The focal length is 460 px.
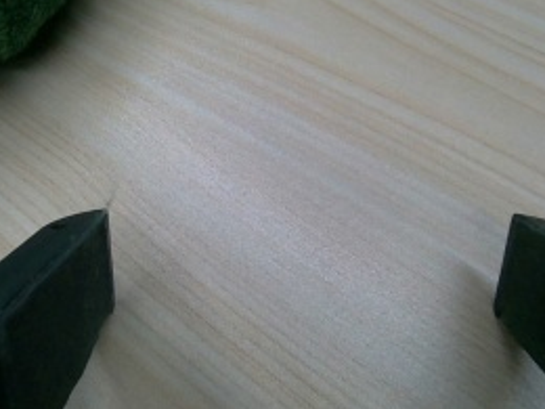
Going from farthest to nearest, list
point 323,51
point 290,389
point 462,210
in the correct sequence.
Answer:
point 323,51
point 462,210
point 290,389

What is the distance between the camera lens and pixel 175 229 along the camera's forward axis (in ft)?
0.36

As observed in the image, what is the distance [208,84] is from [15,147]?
55mm

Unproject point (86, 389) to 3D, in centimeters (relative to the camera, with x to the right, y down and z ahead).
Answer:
(-3.8, 3.8, 9.2)

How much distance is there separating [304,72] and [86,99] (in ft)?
0.21

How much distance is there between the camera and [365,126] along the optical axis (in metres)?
0.13

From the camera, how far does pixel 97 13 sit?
0.473 ft

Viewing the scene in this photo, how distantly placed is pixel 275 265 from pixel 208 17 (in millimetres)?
86

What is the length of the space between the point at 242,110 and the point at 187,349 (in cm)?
6.6

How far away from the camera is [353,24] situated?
0.14 meters

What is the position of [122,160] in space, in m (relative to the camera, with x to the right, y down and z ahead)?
(-0.039, -0.012, 0.119)

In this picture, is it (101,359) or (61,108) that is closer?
(101,359)

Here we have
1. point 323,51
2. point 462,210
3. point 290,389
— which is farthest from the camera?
point 323,51

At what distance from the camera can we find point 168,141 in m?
0.12

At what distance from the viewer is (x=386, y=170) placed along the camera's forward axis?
119 mm

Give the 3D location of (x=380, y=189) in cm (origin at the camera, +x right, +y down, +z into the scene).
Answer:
(2.7, -0.4, 11.6)

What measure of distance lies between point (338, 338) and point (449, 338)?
2.4 centimetres

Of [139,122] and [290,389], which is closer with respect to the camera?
[290,389]

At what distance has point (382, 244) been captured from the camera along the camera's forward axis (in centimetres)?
10.9

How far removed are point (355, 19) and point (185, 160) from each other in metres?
0.07

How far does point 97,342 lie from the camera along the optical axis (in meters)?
0.10

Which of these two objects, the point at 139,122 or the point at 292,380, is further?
the point at 139,122

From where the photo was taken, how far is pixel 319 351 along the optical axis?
97 mm
